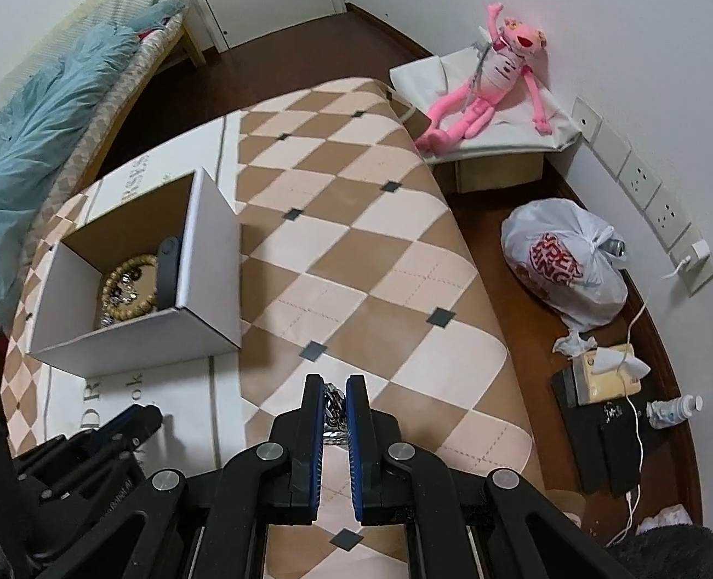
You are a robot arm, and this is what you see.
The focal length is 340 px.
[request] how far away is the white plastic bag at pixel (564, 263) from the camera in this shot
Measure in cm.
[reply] 49.2 centimeters
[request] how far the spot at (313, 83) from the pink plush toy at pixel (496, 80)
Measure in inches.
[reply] 35.8 inches
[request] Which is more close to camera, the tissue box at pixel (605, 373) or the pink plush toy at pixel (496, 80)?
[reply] the tissue box
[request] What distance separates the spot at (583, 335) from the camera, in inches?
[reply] 23.0 inches
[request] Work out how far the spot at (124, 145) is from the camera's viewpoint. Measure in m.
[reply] 1.382 meters
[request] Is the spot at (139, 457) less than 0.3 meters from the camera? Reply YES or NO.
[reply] YES
